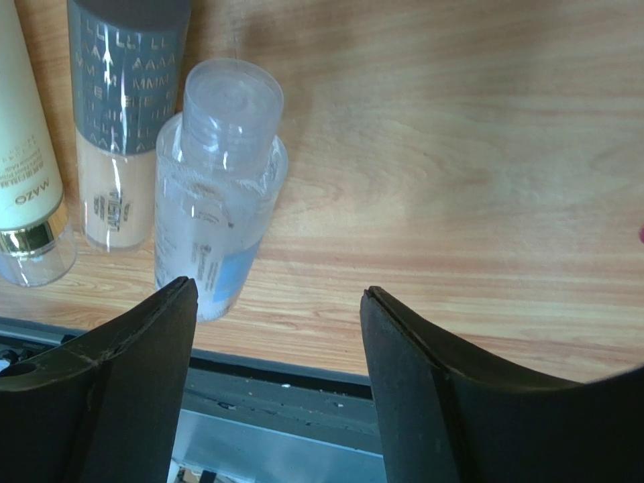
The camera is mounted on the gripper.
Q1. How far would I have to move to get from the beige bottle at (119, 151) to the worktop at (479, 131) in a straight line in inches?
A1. about 4.5 in

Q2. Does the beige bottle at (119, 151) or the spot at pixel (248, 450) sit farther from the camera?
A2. the spot at pixel (248, 450)

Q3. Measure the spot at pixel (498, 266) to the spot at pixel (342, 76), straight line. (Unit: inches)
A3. about 4.0 in

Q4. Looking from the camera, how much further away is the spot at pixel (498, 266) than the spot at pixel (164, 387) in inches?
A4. about 2.9 in

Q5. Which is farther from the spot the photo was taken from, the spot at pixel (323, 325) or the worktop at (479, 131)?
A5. the spot at pixel (323, 325)

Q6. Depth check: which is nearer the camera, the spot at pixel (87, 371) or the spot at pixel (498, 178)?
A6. the spot at pixel (87, 371)

